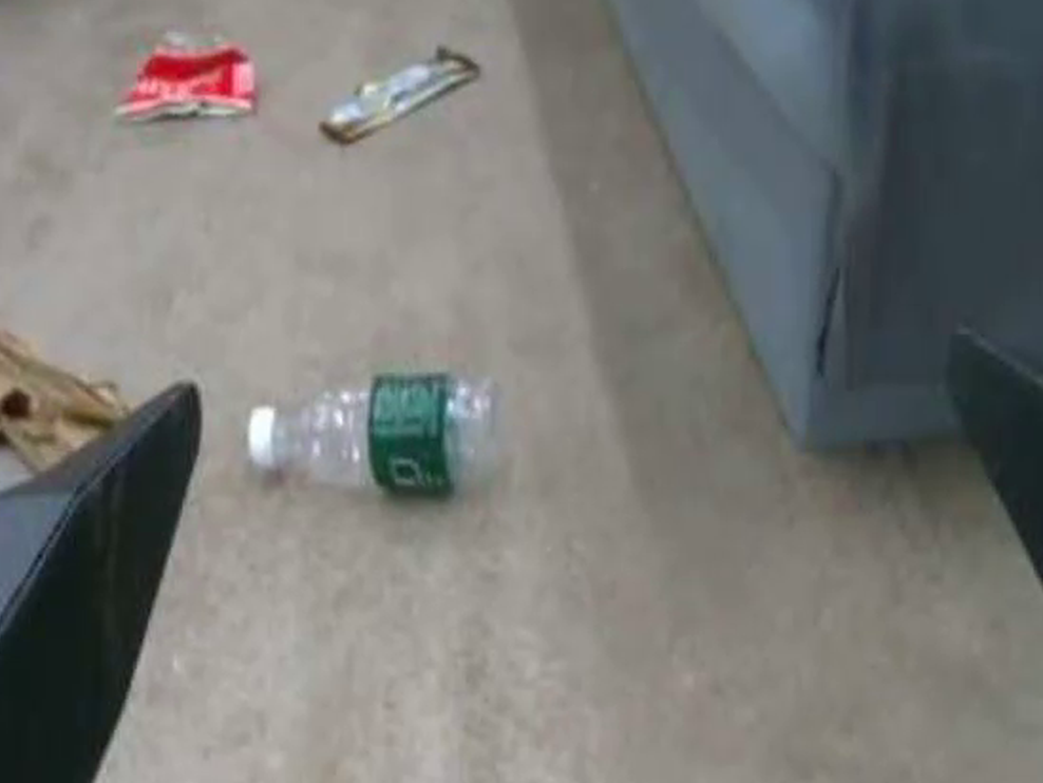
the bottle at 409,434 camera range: 632 millimetres
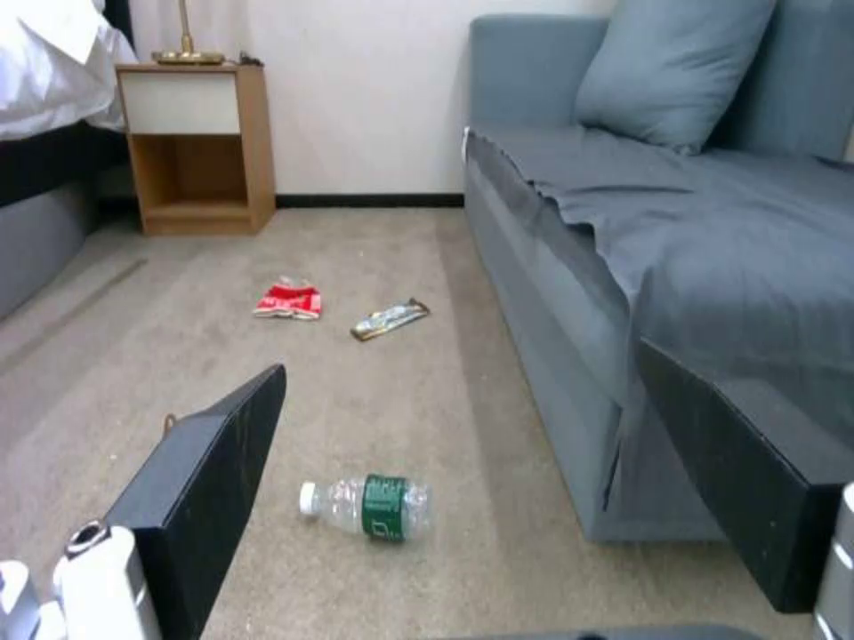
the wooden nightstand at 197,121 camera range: 1470 millimetres
